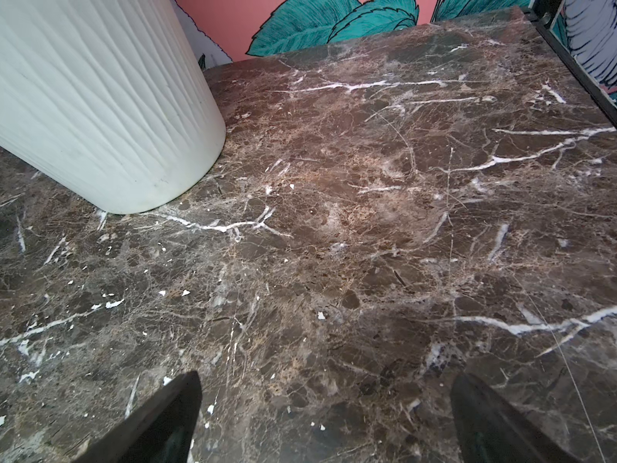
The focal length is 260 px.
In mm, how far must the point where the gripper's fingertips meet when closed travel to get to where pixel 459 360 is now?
155

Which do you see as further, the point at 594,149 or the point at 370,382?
the point at 594,149

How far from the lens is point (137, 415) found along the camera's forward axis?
74 millimetres

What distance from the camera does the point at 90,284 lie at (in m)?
0.318

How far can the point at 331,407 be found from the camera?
196mm

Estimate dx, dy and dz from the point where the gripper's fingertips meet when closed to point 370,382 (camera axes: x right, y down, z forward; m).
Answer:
(0.044, 0.058, 0.106)

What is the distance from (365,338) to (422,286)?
67mm

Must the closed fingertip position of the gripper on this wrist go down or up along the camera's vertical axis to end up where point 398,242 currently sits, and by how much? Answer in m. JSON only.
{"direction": "up", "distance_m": 0.042}

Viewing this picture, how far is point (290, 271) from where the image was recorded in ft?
0.870

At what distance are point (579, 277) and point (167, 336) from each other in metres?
0.372

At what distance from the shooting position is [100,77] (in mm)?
237

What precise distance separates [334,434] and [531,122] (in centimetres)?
37.2

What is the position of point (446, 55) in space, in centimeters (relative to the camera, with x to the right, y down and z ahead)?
(21.3, -25.2, 39.3)

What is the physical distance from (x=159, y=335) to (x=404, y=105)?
39.4cm

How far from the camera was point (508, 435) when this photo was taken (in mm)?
57

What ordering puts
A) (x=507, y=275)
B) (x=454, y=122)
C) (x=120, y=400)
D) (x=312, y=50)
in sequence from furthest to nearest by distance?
1. (x=312, y=50)
2. (x=454, y=122)
3. (x=120, y=400)
4. (x=507, y=275)

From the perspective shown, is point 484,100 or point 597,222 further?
point 484,100

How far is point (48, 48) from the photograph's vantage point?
0.205m

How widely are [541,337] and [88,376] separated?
1.320ft

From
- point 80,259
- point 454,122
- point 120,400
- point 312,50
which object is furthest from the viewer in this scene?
point 312,50

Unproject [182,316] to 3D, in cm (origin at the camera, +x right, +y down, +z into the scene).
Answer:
(-12.6, 8.1, 26.8)

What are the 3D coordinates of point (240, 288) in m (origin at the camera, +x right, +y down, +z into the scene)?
(-0.069, 0.055, 0.270)

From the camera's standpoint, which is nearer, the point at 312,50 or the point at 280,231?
the point at 280,231

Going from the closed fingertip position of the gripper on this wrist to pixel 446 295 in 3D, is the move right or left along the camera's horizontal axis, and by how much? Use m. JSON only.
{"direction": "right", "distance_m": 0.116}

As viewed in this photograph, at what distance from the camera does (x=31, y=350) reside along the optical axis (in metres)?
0.290

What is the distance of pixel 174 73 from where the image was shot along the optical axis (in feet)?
0.952

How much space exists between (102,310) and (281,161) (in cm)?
26.1
